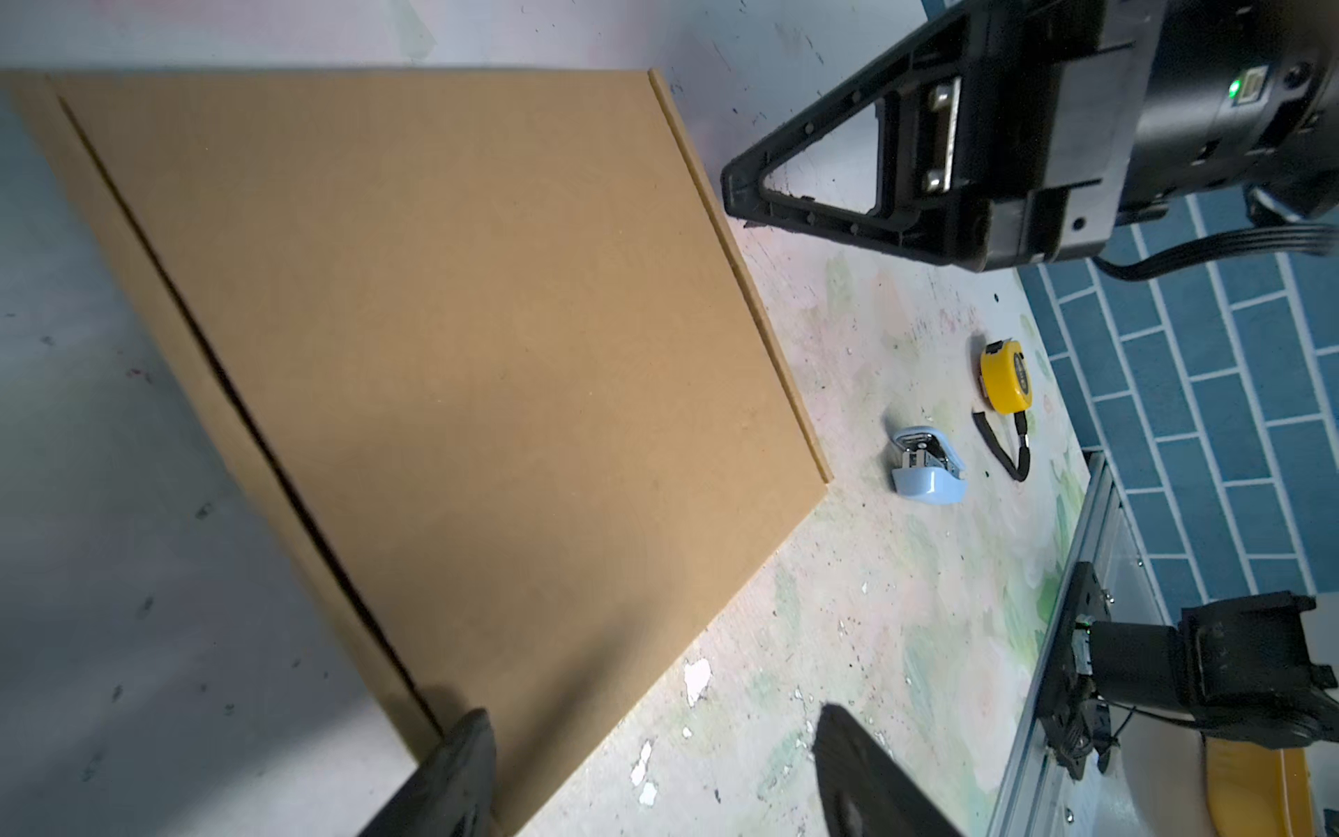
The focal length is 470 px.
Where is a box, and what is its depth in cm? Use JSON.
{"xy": [429, 271], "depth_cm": 11.8}
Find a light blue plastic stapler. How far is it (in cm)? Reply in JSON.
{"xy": [927, 475], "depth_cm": 28.2}
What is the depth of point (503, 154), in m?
0.14
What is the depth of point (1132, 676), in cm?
37.2
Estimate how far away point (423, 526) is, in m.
0.11
